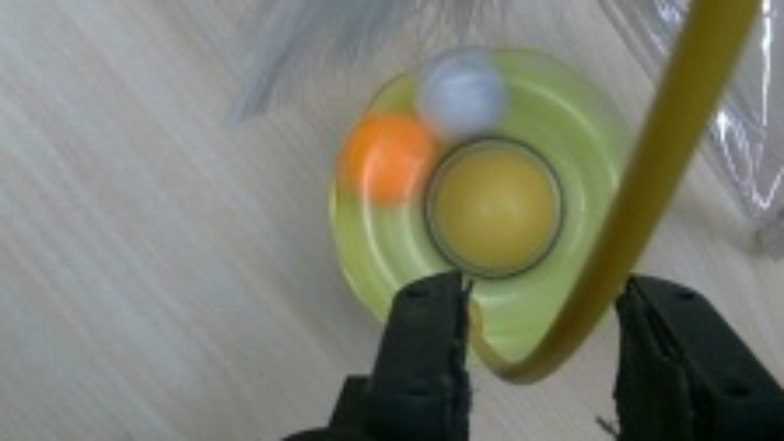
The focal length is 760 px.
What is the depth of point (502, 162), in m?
0.19
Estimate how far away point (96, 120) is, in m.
0.23
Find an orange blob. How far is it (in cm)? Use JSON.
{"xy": [390, 148], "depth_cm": 19.4}
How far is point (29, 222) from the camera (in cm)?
23.3
